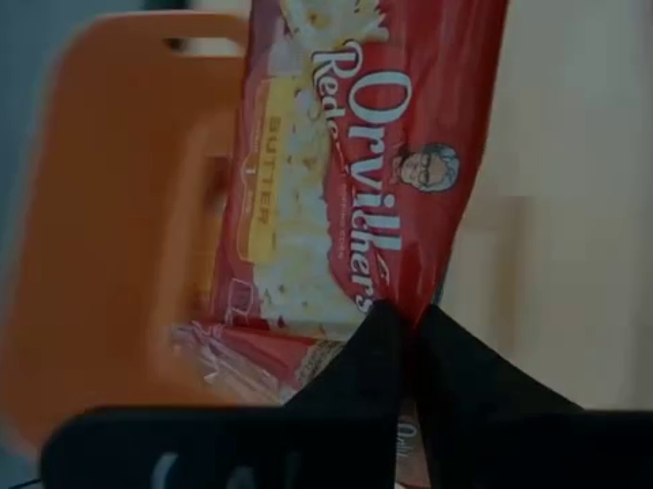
> In the actual world, the spot at pixel x=599, y=160 is how far from the spot at pixel x=40, y=40?
roughly 227.9 centimeters
> Can you tell how far the spot at pixel x=505, y=348 is from the camera?
About 28.1 centimeters from the camera.
> Estimate the camera's range to the spot at pixel x=645, y=179.
It's about 25.4 centimeters away.
> Is it the spot at pixel x=474, y=112 or the spot at pixel x=599, y=160 that's closer to the camera?
The spot at pixel x=474, y=112.
> Can you tell me which is farther away, the spot at pixel x=40, y=40 or the spot at pixel x=619, y=29?
The spot at pixel x=40, y=40.
